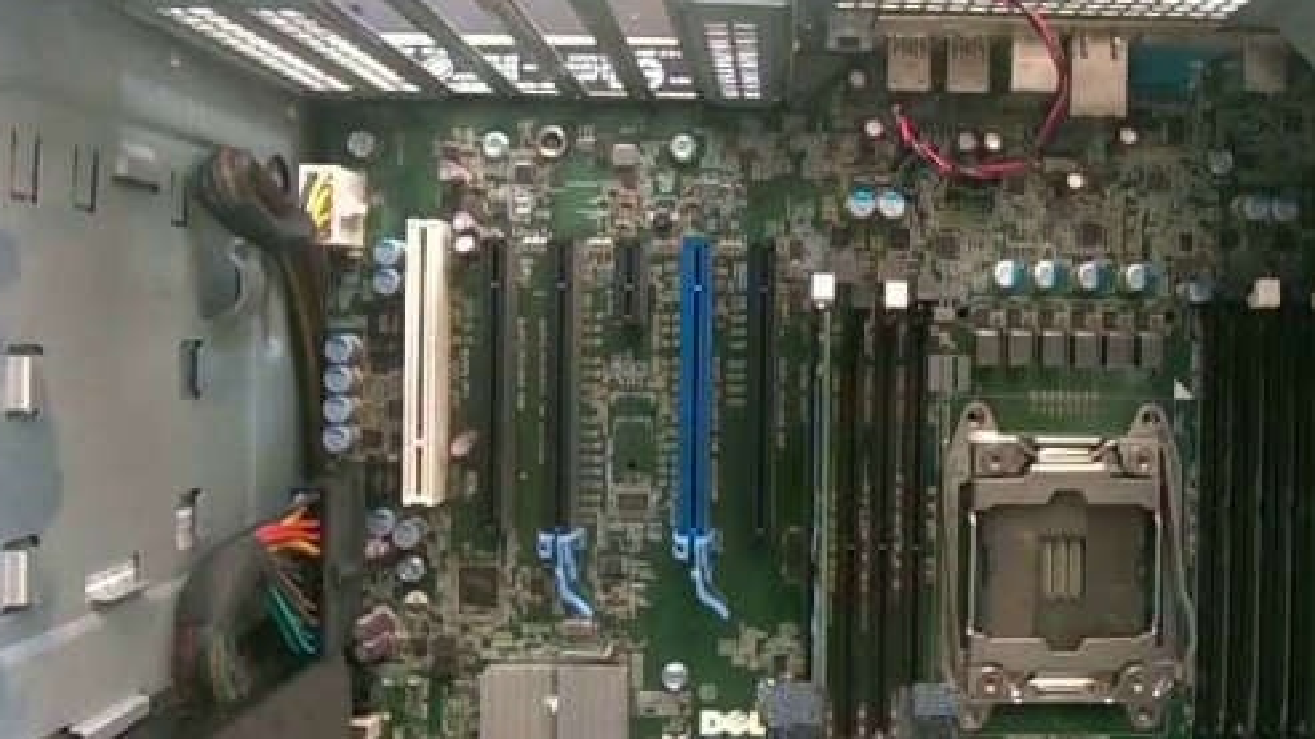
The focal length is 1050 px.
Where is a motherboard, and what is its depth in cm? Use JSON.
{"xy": [724, 406], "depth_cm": 33.3}
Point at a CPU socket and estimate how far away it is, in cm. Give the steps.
Position in the image: (1068, 614)
Endpoints: (1064, 436), (1064, 702)
Size in the image = 702 - 436 = 266 px
Actual size ≈ 8.5 cm
Distance from the camera = focal length · actual size / size in the image = 1050 · 8.5 / 266 = 33.6 cm
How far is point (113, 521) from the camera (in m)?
0.239
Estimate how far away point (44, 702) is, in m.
0.215
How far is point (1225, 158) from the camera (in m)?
0.339
